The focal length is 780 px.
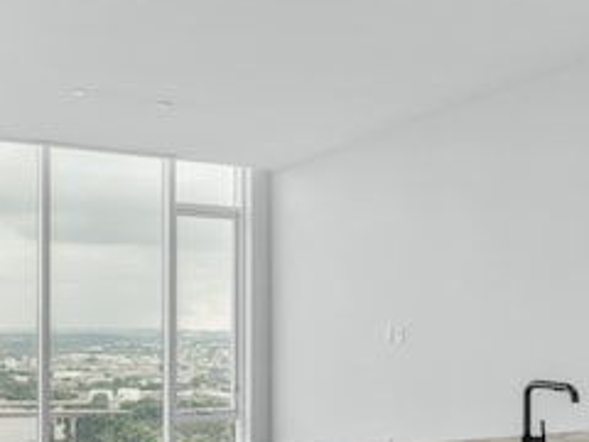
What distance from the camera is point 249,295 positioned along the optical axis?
737 cm

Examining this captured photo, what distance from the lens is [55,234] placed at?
6.35 metres

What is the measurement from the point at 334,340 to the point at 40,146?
9.55 feet

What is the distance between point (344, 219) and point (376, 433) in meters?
1.74

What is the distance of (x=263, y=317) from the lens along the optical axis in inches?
292

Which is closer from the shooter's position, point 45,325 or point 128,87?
point 128,87

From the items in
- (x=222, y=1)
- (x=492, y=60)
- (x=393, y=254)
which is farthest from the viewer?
(x=393, y=254)

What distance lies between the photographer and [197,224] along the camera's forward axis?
7.26m

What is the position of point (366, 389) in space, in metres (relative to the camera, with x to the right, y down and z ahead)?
(0.55, 1.33, 6.09)

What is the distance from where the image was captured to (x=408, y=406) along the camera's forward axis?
18.6ft

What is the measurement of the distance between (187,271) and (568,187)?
355 centimetres

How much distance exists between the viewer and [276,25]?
3943 mm

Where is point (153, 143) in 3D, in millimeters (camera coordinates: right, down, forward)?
(-1153, -605, 6319)

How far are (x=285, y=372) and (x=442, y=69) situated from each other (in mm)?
3397

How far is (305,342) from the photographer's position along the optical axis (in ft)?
22.7

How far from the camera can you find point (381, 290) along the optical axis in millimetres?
6036

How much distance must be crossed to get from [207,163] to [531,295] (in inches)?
134

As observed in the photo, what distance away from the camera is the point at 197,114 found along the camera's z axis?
5.47m

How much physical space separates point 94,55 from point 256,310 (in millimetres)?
3666

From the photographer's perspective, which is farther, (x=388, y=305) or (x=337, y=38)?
(x=388, y=305)

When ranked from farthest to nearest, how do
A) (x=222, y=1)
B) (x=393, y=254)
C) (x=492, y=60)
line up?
1. (x=393, y=254)
2. (x=492, y=60)
3. (x=222, y=1)

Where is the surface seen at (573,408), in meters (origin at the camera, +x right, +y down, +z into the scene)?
(1.51, 1.05, 4.41)
